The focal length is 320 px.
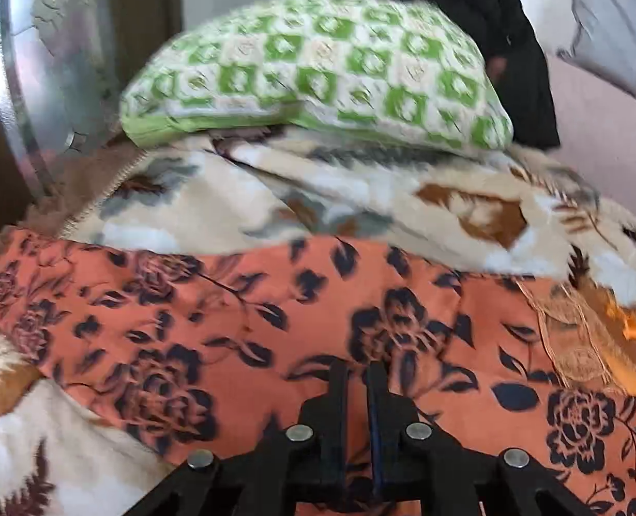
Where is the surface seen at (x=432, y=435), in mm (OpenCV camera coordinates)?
(28, 44, 66)

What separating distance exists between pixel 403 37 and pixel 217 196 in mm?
265

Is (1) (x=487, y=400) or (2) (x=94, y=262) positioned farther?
(2) (x=94, y=262)

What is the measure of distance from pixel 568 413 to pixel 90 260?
40.1cm

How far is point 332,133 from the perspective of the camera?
0.36 meters

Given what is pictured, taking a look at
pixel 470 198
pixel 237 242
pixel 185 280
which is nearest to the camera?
pixel 185 280

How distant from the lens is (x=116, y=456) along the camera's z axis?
128 millimetres

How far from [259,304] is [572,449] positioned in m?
0.23

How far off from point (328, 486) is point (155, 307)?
7.55 inches

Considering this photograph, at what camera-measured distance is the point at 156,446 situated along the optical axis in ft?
0.43

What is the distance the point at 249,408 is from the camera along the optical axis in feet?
0.49

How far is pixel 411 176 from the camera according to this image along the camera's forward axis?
0.33 meters

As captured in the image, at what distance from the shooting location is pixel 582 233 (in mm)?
285

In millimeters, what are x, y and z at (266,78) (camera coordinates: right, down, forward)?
(-62, -200, 312)

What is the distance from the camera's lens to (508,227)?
0.916ft

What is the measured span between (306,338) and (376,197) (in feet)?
0.52

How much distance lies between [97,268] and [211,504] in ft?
0.85

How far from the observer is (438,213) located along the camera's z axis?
0.27 m

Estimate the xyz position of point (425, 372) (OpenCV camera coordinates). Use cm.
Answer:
(6.0, 6.4, 16.3)

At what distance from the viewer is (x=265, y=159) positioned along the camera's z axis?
1.099 feet

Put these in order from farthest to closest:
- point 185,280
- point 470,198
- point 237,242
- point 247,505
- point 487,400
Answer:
point 470,198
point 237,242
point 185,280
point 487,400
point 247,505

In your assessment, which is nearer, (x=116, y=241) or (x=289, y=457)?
(x=289, y=457)

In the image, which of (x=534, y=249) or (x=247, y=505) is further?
(x=534, y=249)
